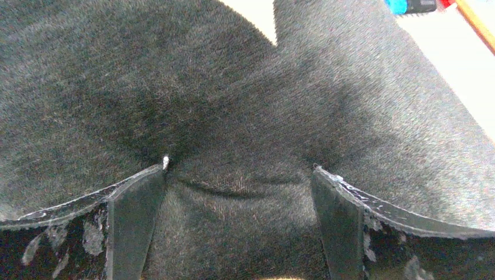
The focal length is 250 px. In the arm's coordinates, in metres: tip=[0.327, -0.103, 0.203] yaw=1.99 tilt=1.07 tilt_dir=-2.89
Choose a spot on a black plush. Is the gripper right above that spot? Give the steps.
Black plush: at (141, 80)
Spot straight below the gripper: (236, 171)
Offset right in the image ≈ -0.054 m
Offset up in the image ≈ 0.041 m
Image right, in the arm's axes = (cos(yaw), sin(yaw)) = (cos(1.99), sin(1.99)) = (-0.407, 0.913)
Image up, in the arm's axes = (-sin(yaw), cos(yaw)) = (-0.913, -0.407)
Move = offset right * image right + offset up * image up = -0.054 * (-0.407, 0.913) + 0.041 * (-0.913, -0.407) = (-0.015, -0.066) m
Target = tip + move = (0.327, -0.103) + (-0.015, -0.066) = (0.312, -0.169) m
Length of the move = sqrt((-0.015)^2 + (-0.066)^2) = 0.068 m
Lined up (within 0.02 m)? 0.068 >= 0.02, so no
